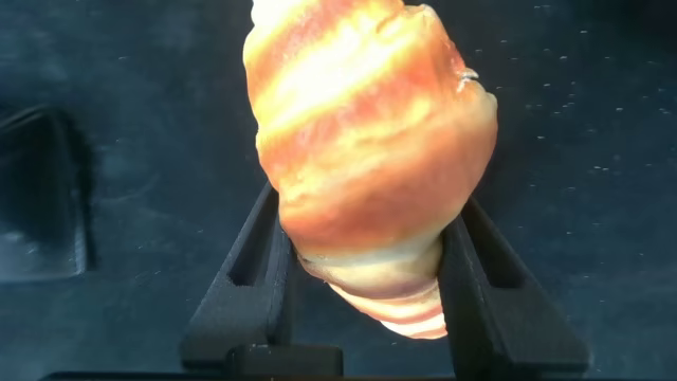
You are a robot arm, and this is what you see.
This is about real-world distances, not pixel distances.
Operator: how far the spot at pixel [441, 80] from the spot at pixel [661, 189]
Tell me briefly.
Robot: approx 12.8 cm
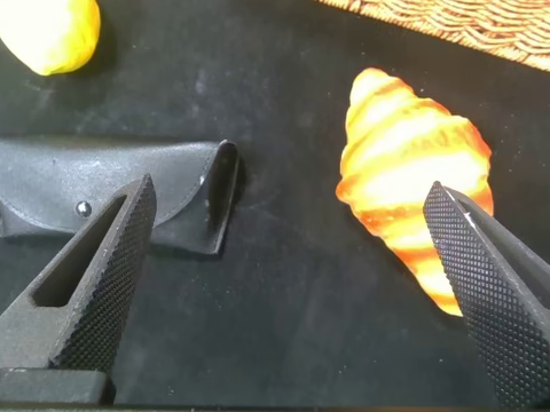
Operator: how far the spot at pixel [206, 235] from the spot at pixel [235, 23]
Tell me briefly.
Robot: approx 15.5 cm
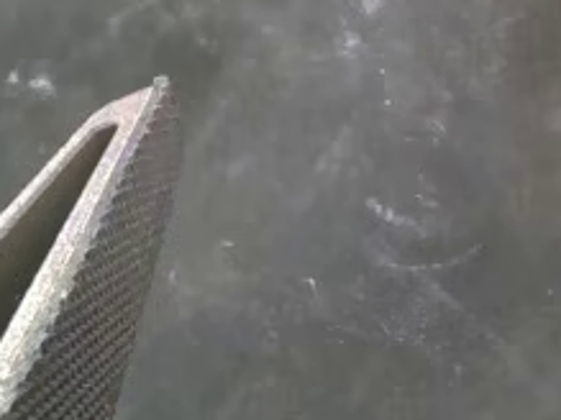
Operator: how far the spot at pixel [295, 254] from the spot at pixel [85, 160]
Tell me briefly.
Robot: approx 16.5 cm
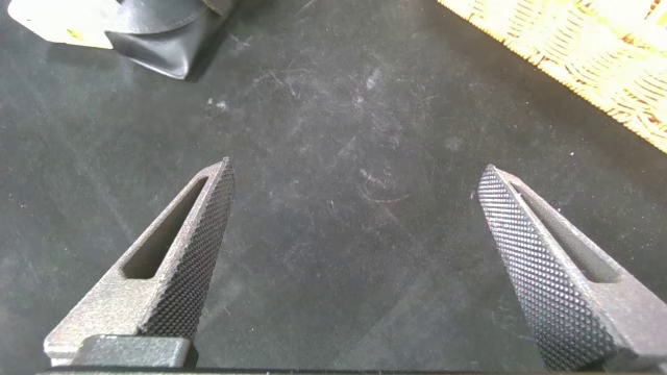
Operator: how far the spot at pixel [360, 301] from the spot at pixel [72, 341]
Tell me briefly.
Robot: approx 18.4 cm
